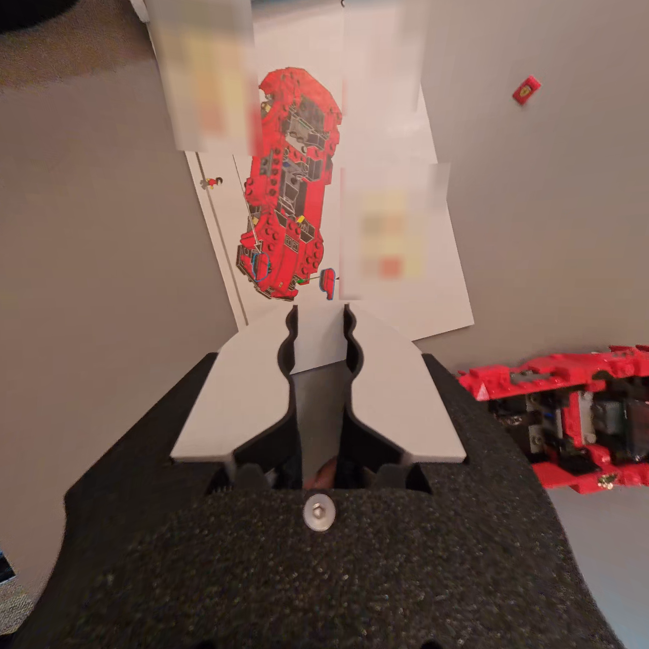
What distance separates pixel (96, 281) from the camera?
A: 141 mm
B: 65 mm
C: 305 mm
A
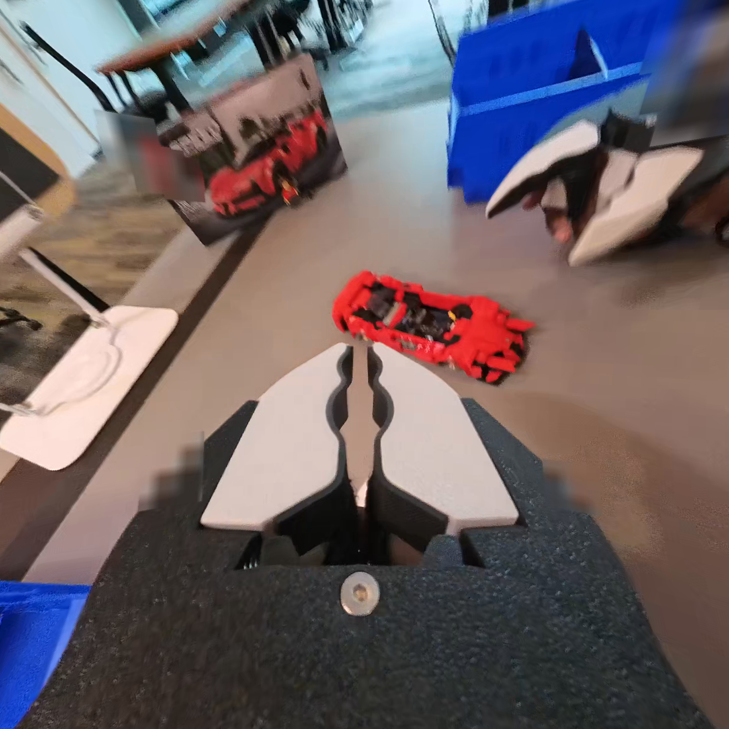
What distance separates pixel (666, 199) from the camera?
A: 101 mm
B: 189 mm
B
